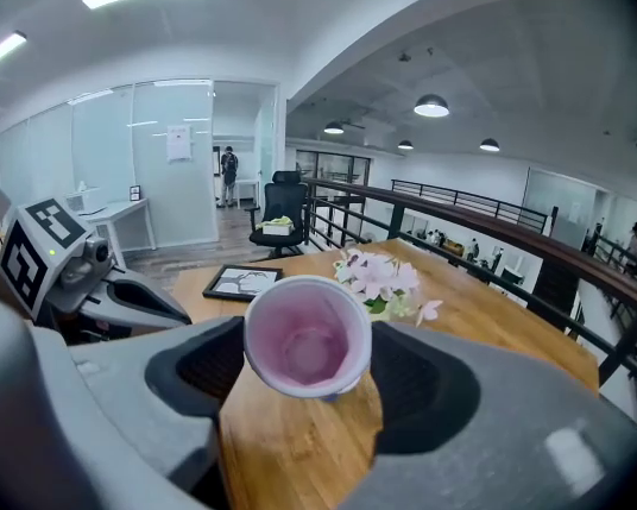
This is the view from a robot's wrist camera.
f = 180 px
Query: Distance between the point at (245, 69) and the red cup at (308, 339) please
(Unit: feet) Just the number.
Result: 10.3
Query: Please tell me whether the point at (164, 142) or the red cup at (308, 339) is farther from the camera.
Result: point at (164, 142)
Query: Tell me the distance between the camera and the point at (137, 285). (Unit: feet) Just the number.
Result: 0.5
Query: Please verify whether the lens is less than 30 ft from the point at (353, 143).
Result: yes
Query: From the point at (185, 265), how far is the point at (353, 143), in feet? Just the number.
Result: 18.4
